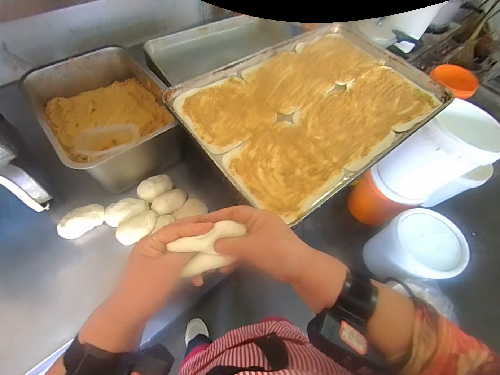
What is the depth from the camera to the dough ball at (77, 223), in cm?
52.5
